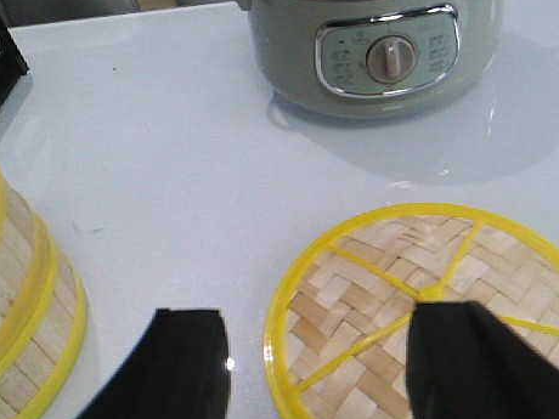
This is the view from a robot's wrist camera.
The point at [35, 282] is at a depth of 39.5 centimeters.
Measured point to point, the point at [35, 282] and the point at [301, 163] are 24.7 centimeters apart.
Taking depth into account, the point at [534, 231] and the point at [491, 241] are 5.5 centimeters apart.
